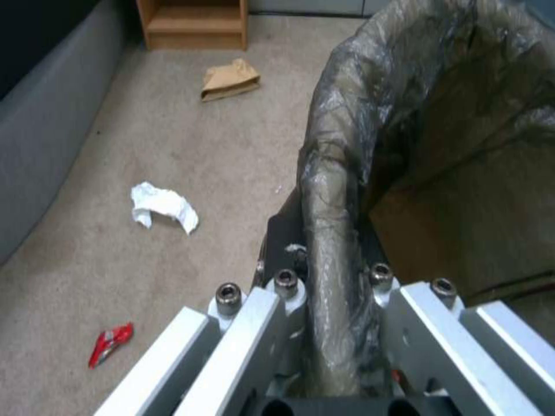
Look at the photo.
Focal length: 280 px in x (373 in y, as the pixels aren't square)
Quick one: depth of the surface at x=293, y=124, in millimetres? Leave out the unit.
859
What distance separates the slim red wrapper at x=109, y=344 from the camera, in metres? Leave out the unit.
0.495
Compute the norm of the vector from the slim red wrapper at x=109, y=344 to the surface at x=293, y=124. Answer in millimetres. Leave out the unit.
622
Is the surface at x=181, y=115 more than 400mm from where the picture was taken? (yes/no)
yes
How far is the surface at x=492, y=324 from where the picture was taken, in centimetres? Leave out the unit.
8.1
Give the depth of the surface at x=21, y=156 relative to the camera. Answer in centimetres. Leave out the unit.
57.5
